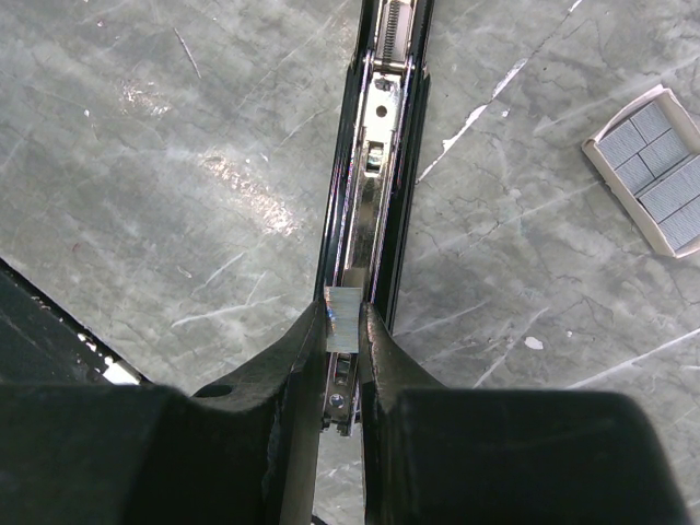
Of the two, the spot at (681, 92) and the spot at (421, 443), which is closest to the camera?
The spot at (421, 443).
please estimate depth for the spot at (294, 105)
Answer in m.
Roughly 0.174 m.
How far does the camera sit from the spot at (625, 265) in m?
Roughly 0.176 m.
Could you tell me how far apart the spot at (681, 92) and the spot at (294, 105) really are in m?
Roughly 0.150 m.
